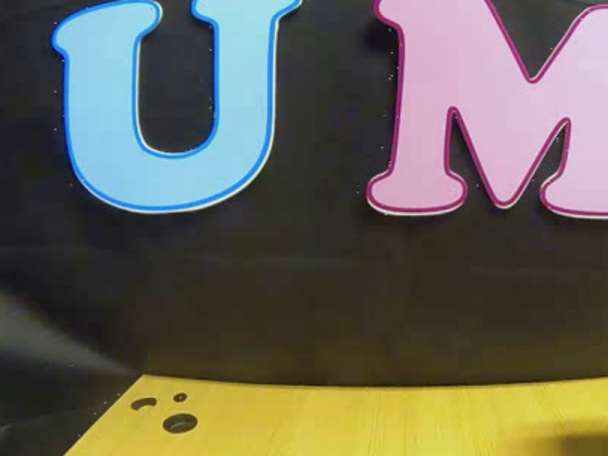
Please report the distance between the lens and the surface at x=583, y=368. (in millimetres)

About 568 millimetres

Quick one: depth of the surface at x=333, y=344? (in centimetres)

About 63.9 centimetres

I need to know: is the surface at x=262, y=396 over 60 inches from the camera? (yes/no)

No

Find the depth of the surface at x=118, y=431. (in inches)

About 24.8 inches

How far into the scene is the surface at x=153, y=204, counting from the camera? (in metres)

About 0.593 metres

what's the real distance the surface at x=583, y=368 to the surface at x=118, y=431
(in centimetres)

About 70.5 centimetres

